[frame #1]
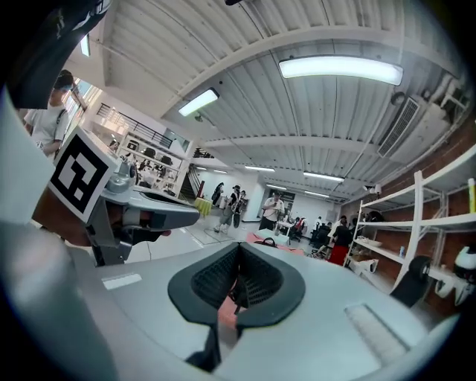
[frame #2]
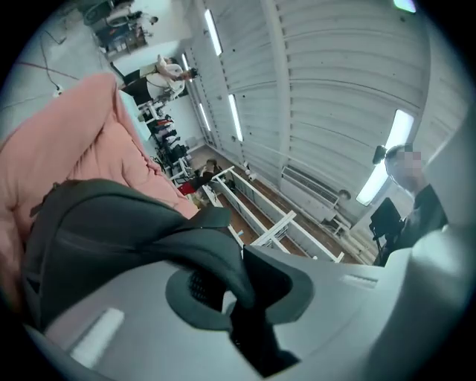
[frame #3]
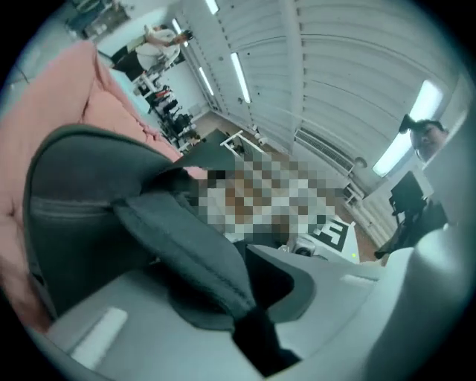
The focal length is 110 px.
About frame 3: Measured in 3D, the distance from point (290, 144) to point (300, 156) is 74 cm.
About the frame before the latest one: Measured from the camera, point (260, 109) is 228 cm away.
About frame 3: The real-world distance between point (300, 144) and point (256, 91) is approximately 188 cm.
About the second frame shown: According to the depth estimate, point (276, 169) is 301 cm from the camera.
